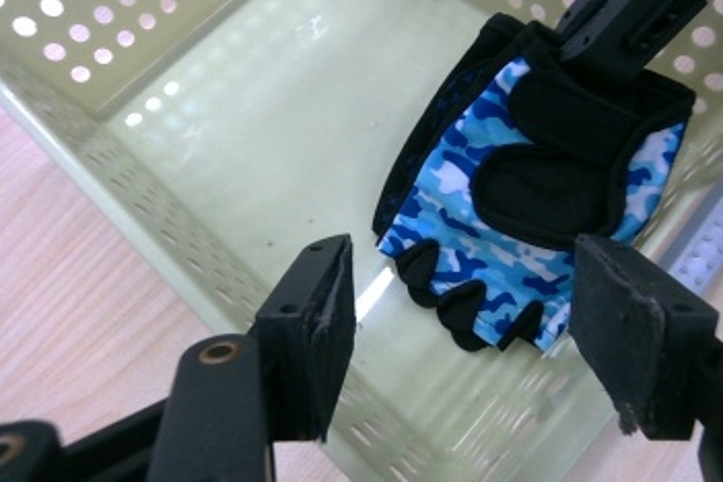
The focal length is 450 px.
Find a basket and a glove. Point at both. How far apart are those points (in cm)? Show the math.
Basket: at (221, 104), depth ≈ 24.6 cm
Glove: at (536, 159), depth ≈ 16.4 cm
Offset across the image ≈ 16.1 cm
Depth offset = 24.6 - 16.4 = 8.2 cm
Distance = √(offset across the image² + depth offset²) = √(16.1² + 8.2²) = 18.1 cm
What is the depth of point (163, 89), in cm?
25.1
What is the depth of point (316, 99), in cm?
24.3
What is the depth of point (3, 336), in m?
0.212
